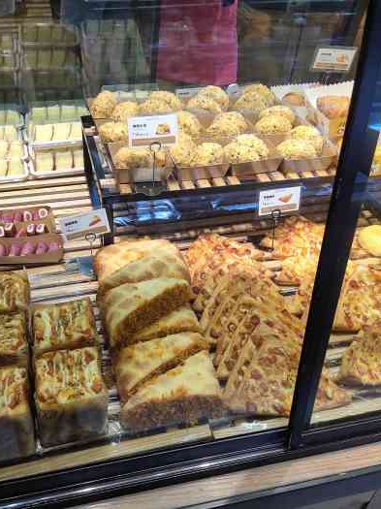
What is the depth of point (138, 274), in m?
0.885
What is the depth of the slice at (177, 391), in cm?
75.5
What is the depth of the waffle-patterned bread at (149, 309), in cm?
87.9
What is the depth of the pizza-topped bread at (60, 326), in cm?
81.9
